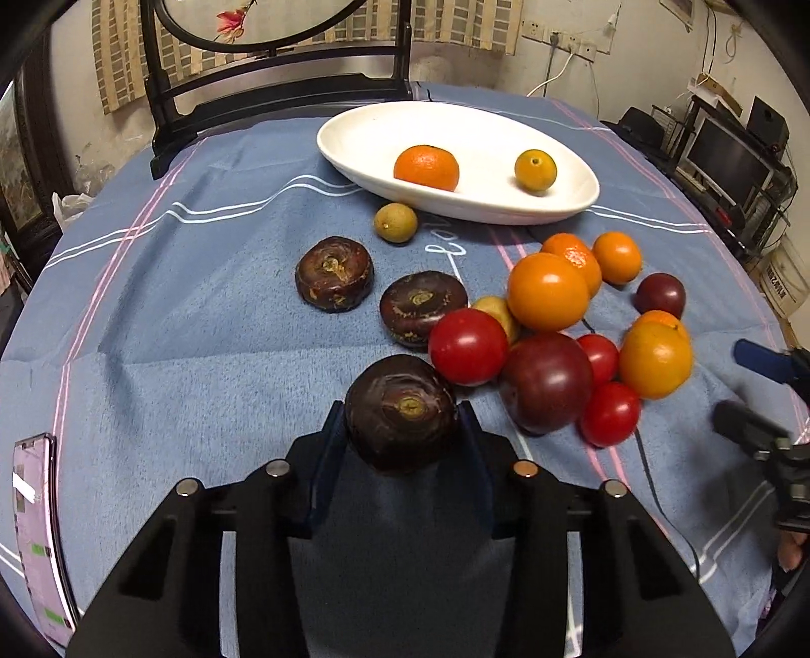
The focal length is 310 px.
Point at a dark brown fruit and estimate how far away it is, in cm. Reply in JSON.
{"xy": [335, 273], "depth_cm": 15.1}
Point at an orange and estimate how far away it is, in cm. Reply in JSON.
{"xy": [547, 291], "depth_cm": 11.1}
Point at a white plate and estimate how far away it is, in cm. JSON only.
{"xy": [364, 140], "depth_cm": 26.4}
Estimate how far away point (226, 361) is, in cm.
13.7
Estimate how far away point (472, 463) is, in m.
0.088
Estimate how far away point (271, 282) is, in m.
0.166
